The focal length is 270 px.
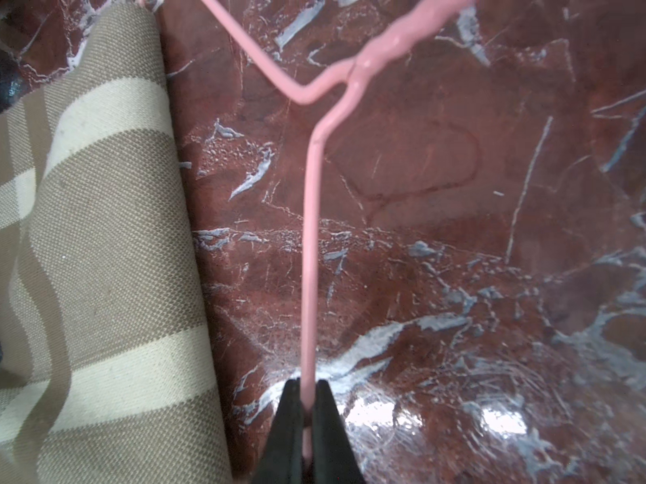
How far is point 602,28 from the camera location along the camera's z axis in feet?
0.392

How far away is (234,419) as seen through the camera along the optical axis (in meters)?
0.156

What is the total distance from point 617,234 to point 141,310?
0.699ft

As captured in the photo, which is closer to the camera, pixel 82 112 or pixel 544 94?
pixel 544 94

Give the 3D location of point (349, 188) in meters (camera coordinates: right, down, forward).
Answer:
(0.013, -0.026, 0.144)

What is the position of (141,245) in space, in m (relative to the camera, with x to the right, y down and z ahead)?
(-0.096, 0.002, 0.137)

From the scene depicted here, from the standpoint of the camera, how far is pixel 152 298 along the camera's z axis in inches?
5.29

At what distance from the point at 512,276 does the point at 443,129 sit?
0.228 feet

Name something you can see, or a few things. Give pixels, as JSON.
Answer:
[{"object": "pink wire hanger", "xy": [311, 251]}]

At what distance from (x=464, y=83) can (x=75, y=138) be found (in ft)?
0.713

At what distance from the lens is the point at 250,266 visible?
15.8cm

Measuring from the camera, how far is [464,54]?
0.133 m

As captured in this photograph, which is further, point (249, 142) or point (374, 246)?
point (249, 142)

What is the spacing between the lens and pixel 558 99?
0.403ft

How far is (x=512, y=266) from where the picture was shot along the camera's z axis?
125mm

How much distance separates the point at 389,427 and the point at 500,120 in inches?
5.64

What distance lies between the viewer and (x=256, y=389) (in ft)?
0.504
